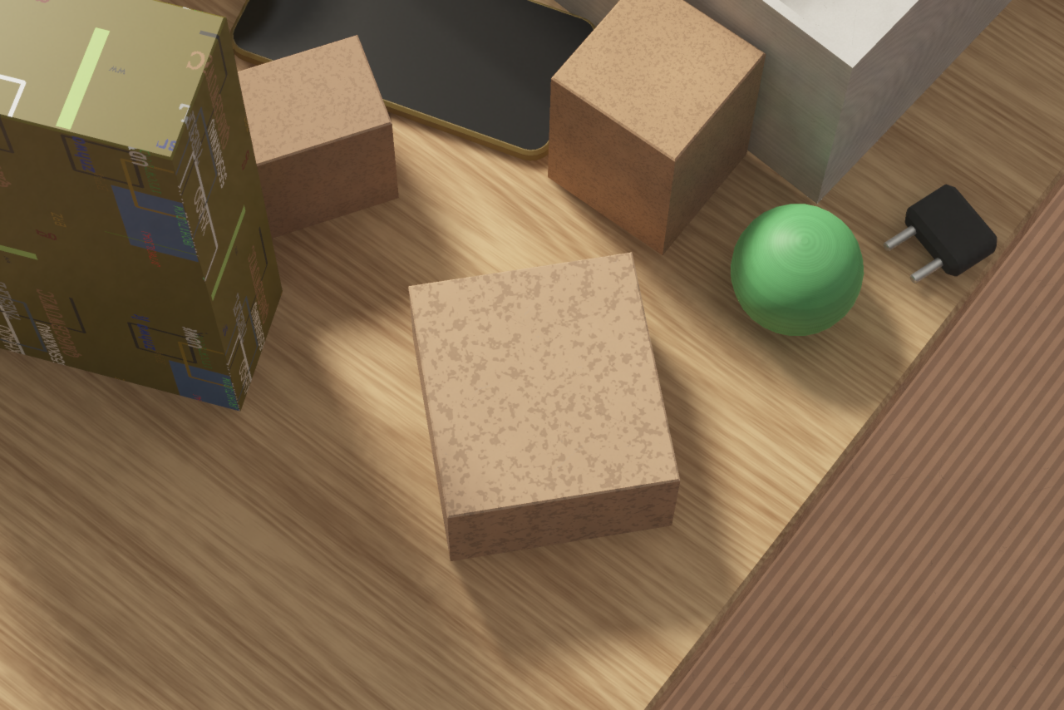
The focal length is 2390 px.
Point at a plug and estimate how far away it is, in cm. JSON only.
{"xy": [946, 233], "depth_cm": 104.8}
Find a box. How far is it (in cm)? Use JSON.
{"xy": [319, 135], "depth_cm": 100.1}
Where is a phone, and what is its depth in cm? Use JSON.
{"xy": [436, 58], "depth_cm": 108.7}
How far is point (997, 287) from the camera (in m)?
2.032
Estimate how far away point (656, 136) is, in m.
0.980
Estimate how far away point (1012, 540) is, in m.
1.942
